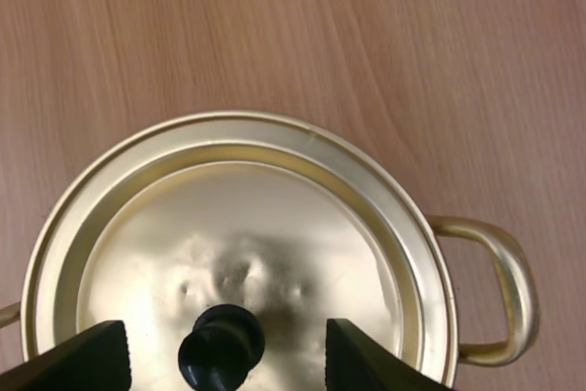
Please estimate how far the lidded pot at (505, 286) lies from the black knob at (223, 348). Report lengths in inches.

3.6 inches

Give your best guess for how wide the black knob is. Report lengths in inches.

0.9 inches

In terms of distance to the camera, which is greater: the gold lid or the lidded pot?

the gold lid

